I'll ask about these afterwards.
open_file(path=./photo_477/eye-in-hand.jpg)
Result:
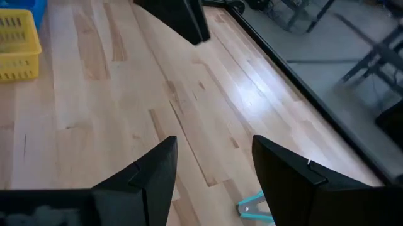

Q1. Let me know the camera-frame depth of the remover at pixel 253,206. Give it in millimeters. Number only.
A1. 284

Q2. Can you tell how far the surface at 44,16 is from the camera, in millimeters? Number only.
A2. 420

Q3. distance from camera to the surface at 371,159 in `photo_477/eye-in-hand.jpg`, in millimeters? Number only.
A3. 436

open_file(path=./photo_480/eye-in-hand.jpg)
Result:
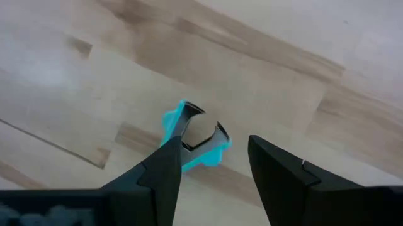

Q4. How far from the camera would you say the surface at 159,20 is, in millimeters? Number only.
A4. 153

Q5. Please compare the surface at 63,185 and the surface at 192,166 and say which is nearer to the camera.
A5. surface at 192,166

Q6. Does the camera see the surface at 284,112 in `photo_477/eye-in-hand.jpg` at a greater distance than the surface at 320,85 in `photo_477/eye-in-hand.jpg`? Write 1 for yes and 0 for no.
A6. 0

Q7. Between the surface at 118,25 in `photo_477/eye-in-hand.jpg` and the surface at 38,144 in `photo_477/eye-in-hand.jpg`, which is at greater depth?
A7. surface at 118,25 in `photo_477/eye-in-hand.jpg`

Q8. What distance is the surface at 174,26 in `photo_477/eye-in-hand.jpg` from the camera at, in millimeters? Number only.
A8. 227

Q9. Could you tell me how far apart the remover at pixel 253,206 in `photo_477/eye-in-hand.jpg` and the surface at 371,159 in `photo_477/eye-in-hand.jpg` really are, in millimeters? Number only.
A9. 332

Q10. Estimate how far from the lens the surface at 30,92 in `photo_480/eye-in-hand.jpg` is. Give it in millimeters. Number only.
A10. 165

